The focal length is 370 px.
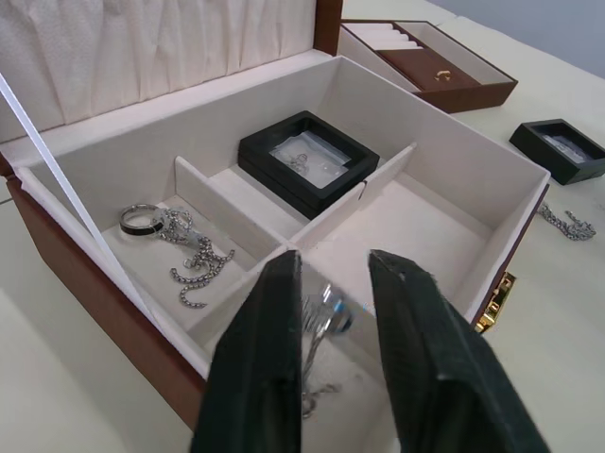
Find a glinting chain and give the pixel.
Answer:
[317,326]

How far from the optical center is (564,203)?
1.030 ft

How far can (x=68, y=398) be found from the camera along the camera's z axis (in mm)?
145

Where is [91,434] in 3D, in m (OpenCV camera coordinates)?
(-0.078, 0.078, 0.137)

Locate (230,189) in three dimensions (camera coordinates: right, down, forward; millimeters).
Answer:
(-44, -23, 231)

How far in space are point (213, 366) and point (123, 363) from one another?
114mm

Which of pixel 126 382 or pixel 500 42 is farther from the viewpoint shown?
pixel 500 42

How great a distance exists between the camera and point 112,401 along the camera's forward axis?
0.145 metres

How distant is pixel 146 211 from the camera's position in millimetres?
200

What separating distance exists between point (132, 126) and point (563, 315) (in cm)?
26.6

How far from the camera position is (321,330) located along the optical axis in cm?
17.9

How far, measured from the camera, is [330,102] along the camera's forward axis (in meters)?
0.289

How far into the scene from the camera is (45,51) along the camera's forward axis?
0.492ft

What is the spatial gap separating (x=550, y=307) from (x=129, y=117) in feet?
0.872

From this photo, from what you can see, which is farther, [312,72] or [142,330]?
[312,72]

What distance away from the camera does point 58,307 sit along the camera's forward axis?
0.168 meters

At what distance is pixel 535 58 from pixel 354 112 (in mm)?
466

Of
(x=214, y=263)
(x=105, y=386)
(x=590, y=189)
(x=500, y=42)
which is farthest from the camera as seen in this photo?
(x=500, y=42)
